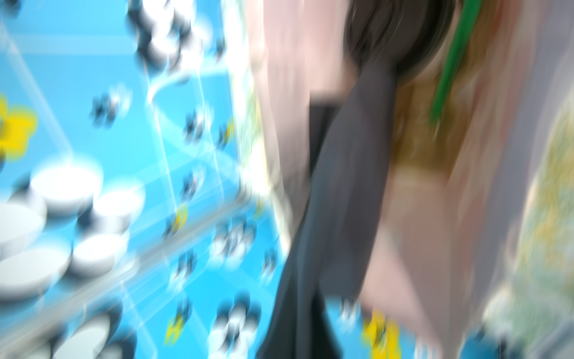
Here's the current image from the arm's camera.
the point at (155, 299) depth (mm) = 428
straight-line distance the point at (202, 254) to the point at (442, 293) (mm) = 531
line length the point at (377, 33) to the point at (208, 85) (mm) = 485
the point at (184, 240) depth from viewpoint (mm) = 543
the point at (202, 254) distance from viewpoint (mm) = 521
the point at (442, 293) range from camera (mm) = 135
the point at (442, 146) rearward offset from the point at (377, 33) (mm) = 106
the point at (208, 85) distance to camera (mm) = 529
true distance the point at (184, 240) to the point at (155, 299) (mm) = 139
